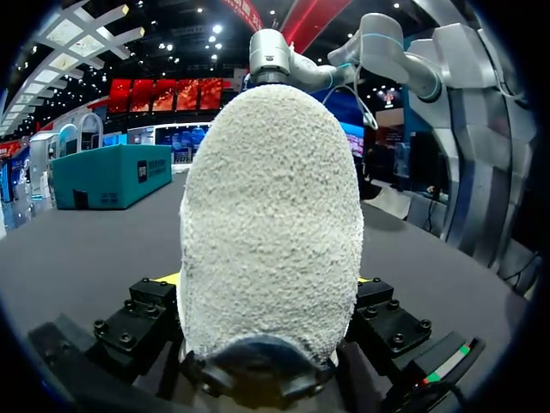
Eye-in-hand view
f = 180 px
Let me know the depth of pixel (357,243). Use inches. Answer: 2.0 in
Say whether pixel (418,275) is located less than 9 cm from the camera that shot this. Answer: no
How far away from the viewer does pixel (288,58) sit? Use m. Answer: 0.341 m
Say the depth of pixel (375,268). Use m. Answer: 0.172 m
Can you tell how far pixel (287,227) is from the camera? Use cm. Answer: 4.7 cm
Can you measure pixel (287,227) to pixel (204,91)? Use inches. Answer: 229.2 in
